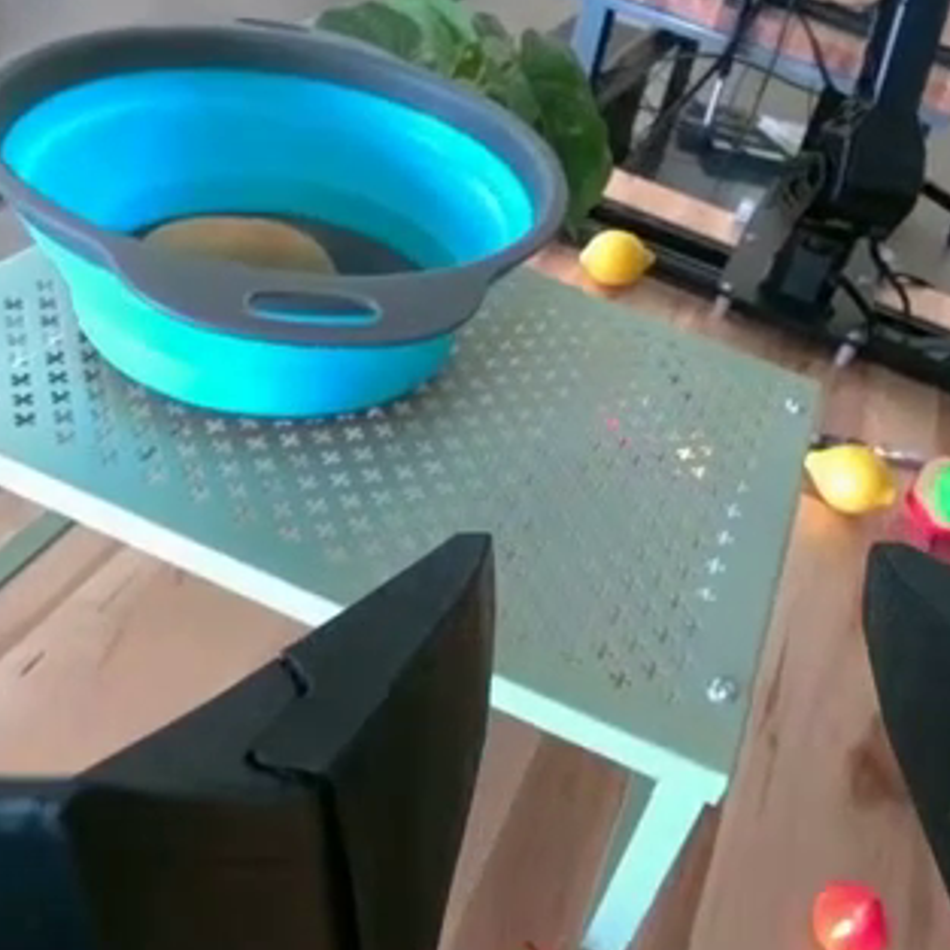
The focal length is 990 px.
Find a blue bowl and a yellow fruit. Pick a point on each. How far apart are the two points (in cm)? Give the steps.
Blue bowl: at (141, 128), depth: about 38.6 cm
Yellow fruit: at (620, 256), depth: about 76.4 cm
Difference in the image plane: about 20.2 cm
Depth difference = 76.4 - 38.6 = 37.8 cm
Total distance = sqrt(difference in the image plane^2 + depth difference^2) = sqrt(20.2^2 + 37.8^2) = 42.9 cm
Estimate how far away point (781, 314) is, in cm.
78.3
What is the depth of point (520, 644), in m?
0.295
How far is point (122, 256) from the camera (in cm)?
25.9
